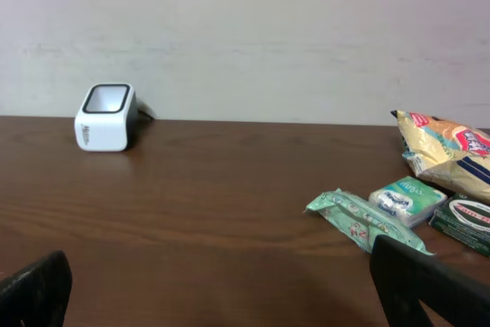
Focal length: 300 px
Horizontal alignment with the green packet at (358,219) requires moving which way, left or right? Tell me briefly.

Right, as far as I can tell.

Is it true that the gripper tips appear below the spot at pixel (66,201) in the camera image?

Yes.

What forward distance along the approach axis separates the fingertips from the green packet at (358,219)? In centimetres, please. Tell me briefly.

Something like 17.9 centimeters.

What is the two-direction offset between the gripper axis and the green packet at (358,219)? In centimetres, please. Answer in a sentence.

Move the gripper 14.9 centimeters to the right and 10.7 centimeters down.

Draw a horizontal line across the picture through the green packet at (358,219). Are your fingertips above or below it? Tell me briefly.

The fingertips appear below the green packet at (358,219) in the picture.

